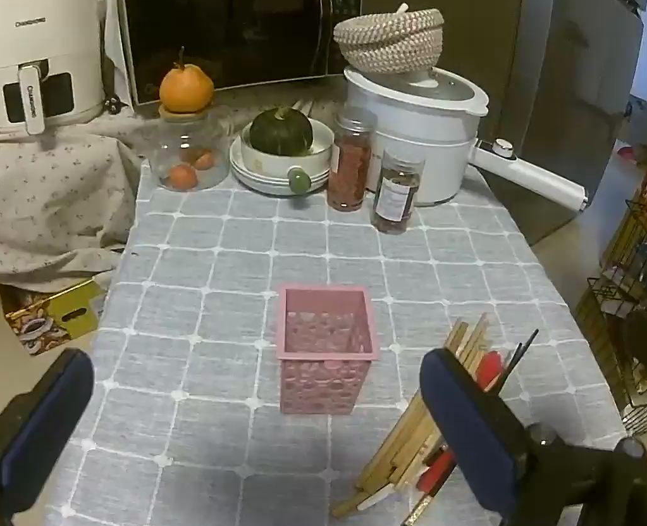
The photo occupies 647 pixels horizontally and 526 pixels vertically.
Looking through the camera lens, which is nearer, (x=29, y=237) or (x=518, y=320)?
(x=518, y=320)

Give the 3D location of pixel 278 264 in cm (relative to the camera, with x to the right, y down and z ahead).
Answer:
(-5.6, 0.1, 48.2)

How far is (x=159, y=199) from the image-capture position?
21.87 inches

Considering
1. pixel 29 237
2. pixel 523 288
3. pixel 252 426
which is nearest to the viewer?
pixel 252 426

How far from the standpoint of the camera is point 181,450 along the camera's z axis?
294 millimetres

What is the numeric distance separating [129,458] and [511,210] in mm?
896

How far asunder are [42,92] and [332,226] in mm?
499

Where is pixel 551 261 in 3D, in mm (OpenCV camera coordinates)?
(709, 5, 1051)

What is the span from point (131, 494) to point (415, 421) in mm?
259

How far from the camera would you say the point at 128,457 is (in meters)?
0.28

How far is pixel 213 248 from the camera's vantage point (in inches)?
19.28

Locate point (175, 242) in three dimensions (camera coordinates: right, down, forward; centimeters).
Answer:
(-19.5, -2.6, 48.8)

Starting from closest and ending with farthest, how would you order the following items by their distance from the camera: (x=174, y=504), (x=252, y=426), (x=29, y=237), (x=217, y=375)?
(x=174, y=504) → (x=252, y=426) → (x=217, y=375) → (x=29, y=237)

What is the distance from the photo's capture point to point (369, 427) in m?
0.34

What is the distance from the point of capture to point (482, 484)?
0.246ft

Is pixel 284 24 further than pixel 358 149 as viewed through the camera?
Yes

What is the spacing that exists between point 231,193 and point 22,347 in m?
0.59

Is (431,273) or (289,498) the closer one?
(289,498)

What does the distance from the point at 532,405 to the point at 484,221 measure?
31.9 centimetres

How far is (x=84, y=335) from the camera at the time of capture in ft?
2.29

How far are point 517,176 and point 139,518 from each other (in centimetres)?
63.4

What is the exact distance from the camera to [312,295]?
0.33 meters

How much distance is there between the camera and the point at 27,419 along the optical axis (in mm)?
62
